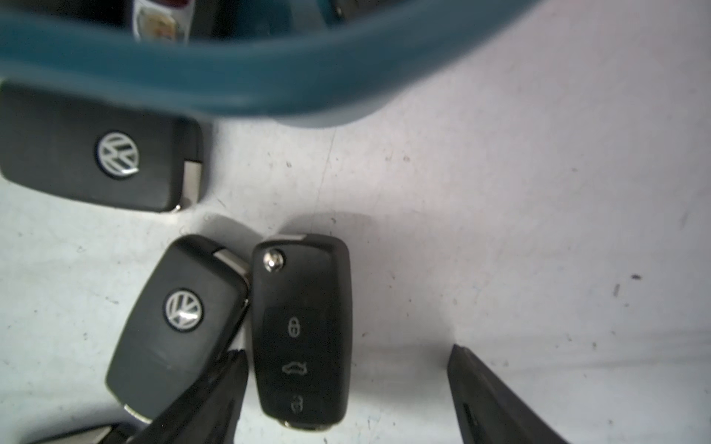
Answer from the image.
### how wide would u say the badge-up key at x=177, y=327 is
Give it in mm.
33 mm

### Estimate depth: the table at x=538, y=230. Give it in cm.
9.3 cm

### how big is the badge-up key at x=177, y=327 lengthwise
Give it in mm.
64 mm

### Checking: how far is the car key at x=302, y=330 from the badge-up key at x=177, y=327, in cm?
4.2 cm

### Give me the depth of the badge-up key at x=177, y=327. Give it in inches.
3.3 in

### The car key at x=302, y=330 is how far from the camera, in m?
0.079 m

